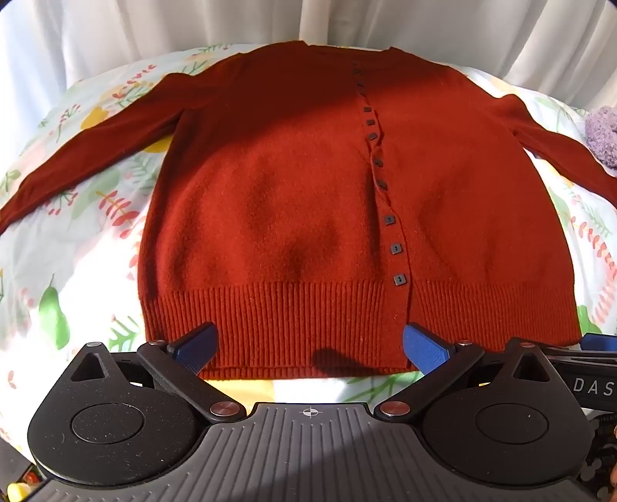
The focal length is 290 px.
Q: Please determine whether the point at (286, 205) is closer to the camera than the point at (435, 105).
A: Yes
Q: In terms of distance from the camera, does the point at (400, 326) exceed the point at (525, 237)?
A: No
Q: Please report the distance between the lens and the rust-red knit cardigan located at (301, 201). Use m. Round it.
A: 0.27
Q: Assess if the point at (490, 289) is at a larger distance from the camera than the point at (401, 159).
A: No
Q: How far back from the lens is the point at (478, 252) (m)? Round it.
A: 0.25
Q: Give an estimate of the distance between the rust-red knit cardigan located at (301, 201) and the point at (400, 326). Use m. Round it.
A: 0.14
